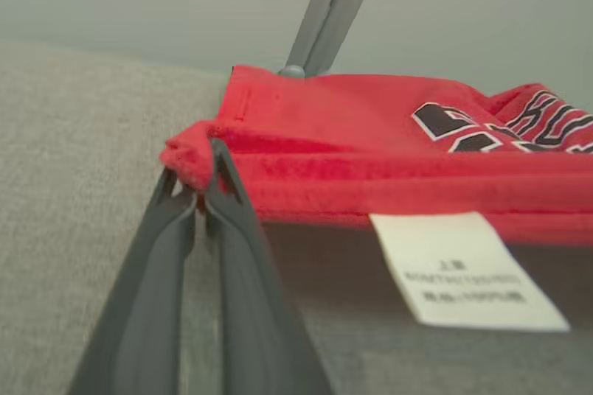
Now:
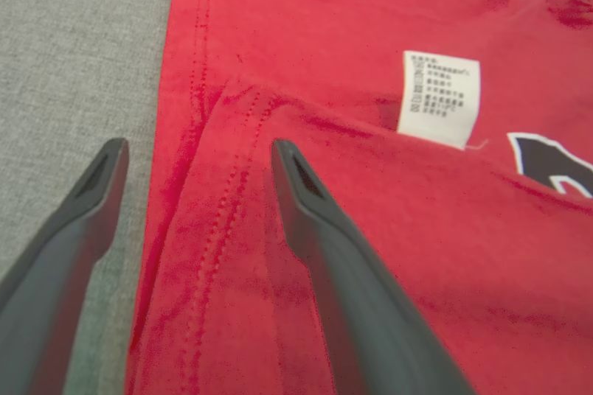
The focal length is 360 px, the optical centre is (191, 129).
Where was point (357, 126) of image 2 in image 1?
moved
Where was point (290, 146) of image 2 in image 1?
moved
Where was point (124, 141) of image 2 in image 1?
moved
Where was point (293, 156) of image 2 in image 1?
moved
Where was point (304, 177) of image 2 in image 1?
on the gripper
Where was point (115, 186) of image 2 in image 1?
moved
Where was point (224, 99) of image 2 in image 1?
moved
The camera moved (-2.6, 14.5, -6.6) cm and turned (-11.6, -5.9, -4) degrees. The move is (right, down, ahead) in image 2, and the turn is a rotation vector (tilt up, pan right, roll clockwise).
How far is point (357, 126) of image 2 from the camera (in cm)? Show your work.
In image 1: it moved, so can't triangulate
Depth by eye ~ 13.0 cm
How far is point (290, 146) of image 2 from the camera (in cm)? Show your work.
In image 1: it moved, so can't triangulate
Depth by eye ~ 9.9 cm
